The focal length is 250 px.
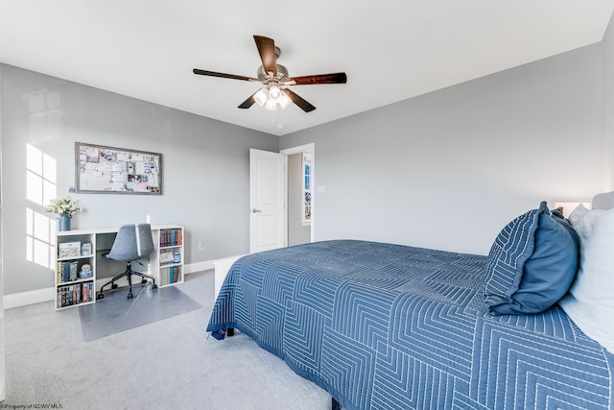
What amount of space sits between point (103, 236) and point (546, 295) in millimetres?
3953

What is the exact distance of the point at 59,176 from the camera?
2770 millimetres

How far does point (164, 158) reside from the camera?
139 inches

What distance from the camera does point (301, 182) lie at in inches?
214

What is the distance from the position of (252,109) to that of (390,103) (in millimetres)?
1921

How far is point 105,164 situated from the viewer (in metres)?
3.07

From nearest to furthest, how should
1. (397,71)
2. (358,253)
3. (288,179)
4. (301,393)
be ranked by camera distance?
1. (301,393)
2. (358,253)
3. (397,71)
4. (288,179)

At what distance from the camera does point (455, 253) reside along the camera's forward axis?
2.15m

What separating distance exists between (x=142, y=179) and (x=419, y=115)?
12.1 feet

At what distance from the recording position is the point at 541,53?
7.30ft

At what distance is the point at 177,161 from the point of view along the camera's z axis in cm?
366

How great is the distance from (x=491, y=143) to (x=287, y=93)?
2.15m

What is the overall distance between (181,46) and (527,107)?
127 inches

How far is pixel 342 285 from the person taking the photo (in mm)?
1319

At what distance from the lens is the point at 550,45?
212 centimetres

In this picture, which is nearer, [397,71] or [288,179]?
[397,71]

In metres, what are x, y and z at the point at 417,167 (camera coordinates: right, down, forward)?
(1.39, -0.47, 3.13)

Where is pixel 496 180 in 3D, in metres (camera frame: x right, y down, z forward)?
(1.94, -0.26, 2.56)

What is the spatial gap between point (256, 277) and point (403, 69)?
7.92ft

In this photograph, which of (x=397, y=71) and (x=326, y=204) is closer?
(x=397, y=71)

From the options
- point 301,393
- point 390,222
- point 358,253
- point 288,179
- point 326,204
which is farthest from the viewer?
point 288,179

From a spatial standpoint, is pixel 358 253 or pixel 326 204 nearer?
pixel 358 253

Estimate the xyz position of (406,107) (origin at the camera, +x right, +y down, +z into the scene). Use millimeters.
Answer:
(1277, -1259, 3219)
